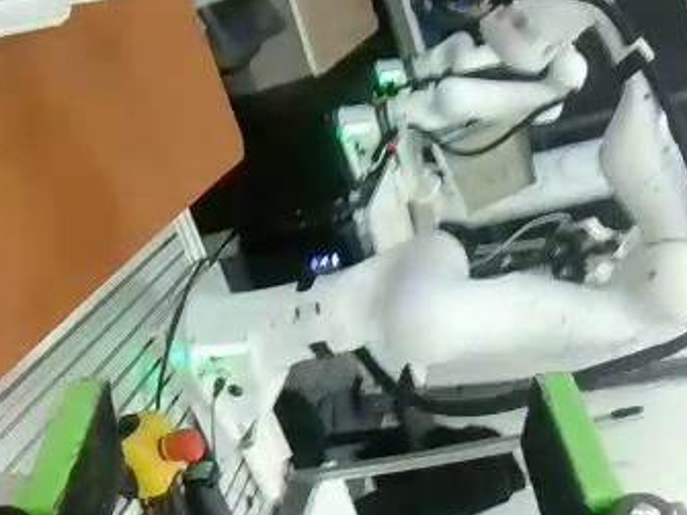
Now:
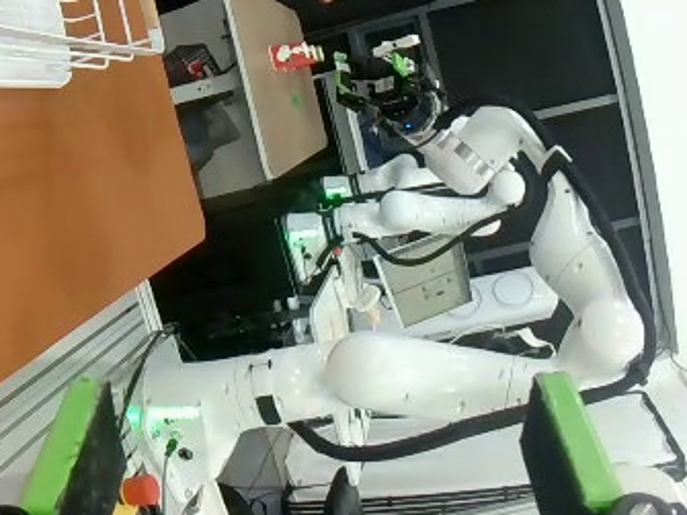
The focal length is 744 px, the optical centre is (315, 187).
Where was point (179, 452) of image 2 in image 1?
[228, 389]
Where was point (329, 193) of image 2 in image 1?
[382, 80]
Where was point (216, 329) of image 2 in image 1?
[274, 225]
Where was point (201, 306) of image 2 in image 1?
[257, 204]
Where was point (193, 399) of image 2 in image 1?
[240, 333]
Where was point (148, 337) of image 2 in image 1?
[190, 268]
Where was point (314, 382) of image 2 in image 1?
[366, 319]
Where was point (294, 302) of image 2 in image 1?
[354, 196]
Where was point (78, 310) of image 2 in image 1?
[100, 267]
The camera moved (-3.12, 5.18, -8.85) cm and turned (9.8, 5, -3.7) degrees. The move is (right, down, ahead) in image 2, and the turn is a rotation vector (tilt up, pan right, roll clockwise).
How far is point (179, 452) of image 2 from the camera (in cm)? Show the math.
Match in image 1: (228, 389)
Lens distortion: too large to triangulate
Depth by eye ≈ 101.5 cm
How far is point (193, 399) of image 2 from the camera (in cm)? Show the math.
Match in image 1: (240, 333)
Lens distortion: too large to triangulate
Depth by eye ≈ 100.7 cm
